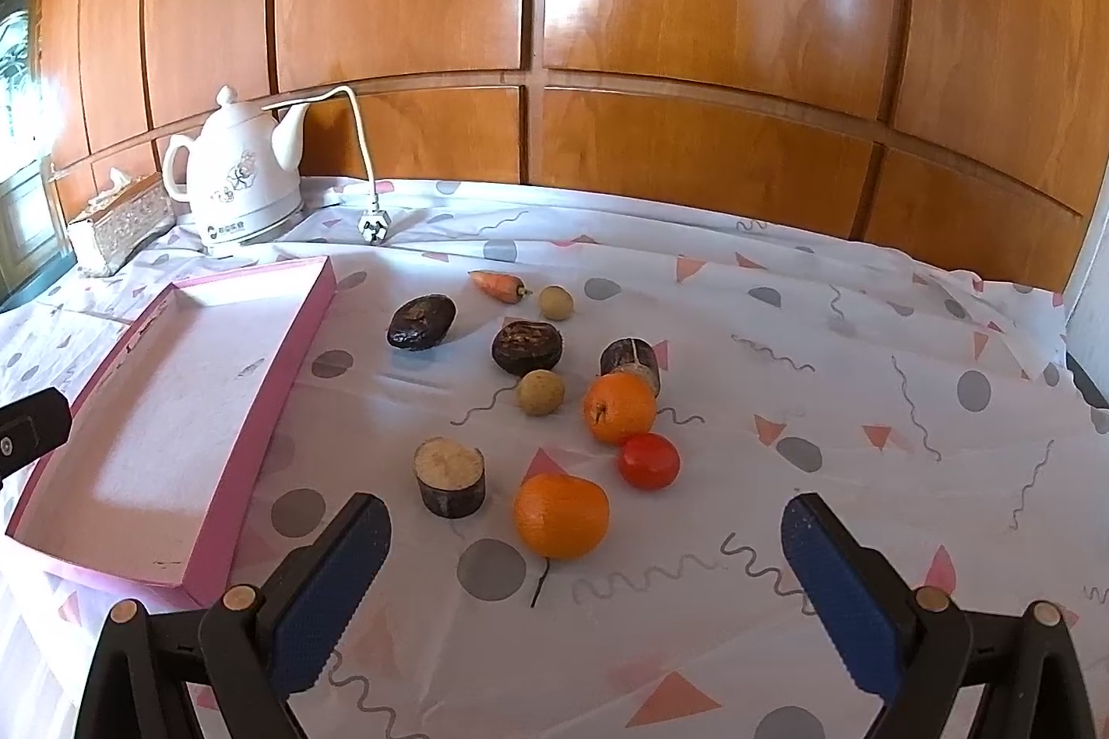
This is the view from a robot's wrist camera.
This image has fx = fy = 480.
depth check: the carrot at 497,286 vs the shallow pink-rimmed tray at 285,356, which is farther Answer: the carrot
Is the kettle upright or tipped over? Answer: Upright
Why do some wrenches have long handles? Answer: A longer handle gives more leverage, so turning a tight bolt takes less force.
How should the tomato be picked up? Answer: Grip it gently around its sides so the soft skin doesn't get crushed.
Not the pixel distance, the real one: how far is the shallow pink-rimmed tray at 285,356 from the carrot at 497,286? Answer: 17.0 cm
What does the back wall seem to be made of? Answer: Wooden panels
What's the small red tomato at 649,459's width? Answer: 3.2 cm
